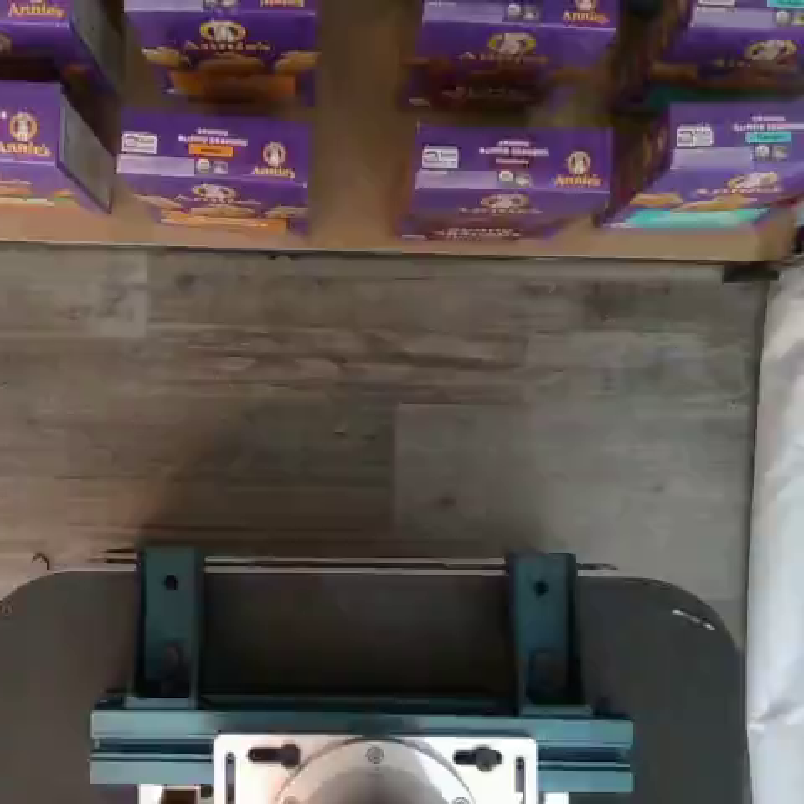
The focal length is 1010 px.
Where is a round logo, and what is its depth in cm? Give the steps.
Location: (221, 32)
Opposite edges: (201, 32), (245, 32)
Size in pixels = 245 - 201 = 44 px
Physical size ≈ 3.3 cm
Distance from the camera = focal length * physical size / size in pixels = 1010 * 3.3 / 44 = 75.8 cm
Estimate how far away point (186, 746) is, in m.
0.61
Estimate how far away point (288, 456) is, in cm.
100.1
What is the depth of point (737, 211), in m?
0.84
